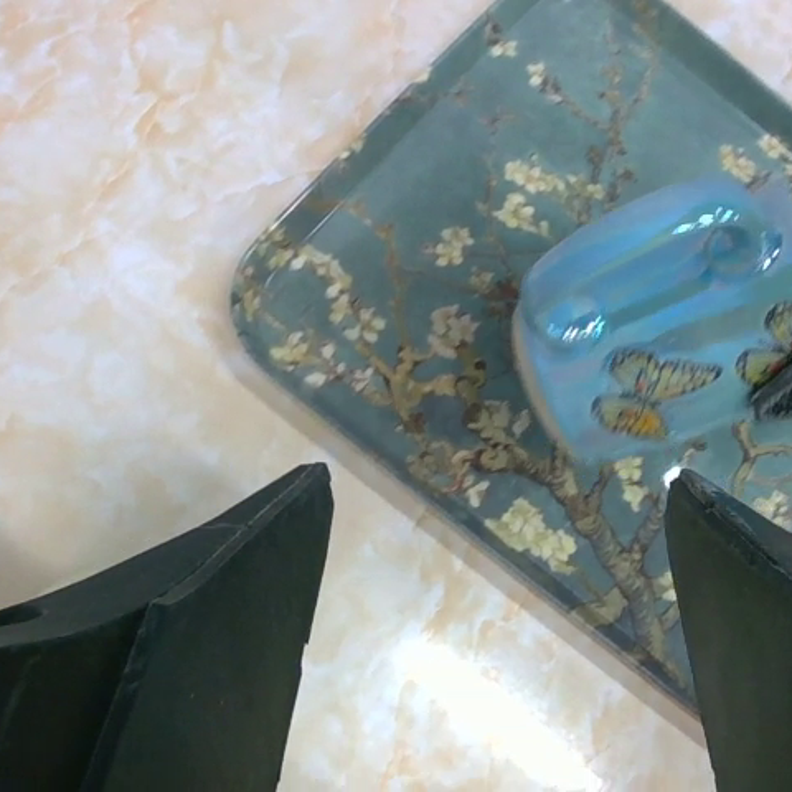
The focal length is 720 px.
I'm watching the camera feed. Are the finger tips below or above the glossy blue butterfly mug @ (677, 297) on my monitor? Below
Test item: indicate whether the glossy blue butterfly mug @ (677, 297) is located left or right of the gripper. Right
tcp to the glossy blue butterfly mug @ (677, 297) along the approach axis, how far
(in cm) 10.0cm
